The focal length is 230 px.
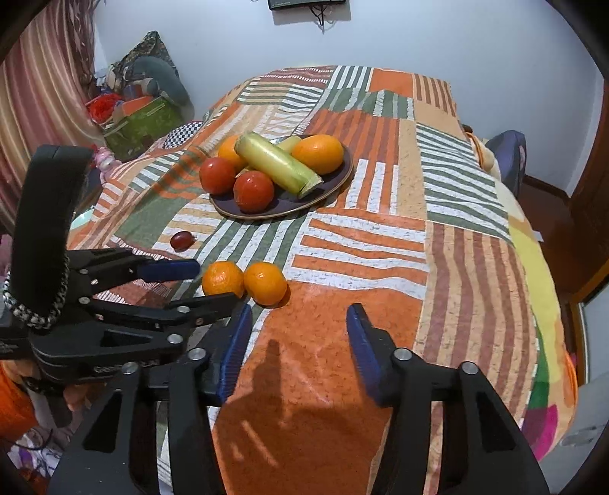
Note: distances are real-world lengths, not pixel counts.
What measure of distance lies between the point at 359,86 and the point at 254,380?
0.604 meters

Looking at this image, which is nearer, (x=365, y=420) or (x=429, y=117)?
(x=365, y=420)

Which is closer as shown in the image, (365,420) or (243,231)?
(365,420)

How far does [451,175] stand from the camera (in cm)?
25.8

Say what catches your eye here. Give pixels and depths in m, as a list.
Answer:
- dark plate [335,182]: 0.254 m
- green box [141,121]: 1.060 m

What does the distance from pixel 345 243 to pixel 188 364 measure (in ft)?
0.572

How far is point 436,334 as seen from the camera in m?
0.144

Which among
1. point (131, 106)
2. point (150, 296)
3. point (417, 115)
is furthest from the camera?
point (131, 106)

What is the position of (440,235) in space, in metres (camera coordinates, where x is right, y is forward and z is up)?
(0.140, 0.201, 0.017)

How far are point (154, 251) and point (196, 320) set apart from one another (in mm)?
179

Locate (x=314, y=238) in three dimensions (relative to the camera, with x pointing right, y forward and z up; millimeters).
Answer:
(15, 217, 13)

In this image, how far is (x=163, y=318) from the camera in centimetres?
10.4

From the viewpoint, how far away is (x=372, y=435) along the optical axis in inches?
4.19

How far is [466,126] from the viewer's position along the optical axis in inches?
20.86

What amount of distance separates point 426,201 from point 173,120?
1738mm

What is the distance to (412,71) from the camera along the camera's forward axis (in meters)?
0.870

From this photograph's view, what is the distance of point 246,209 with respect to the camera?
249 millimetres

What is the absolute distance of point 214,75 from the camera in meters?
1.127
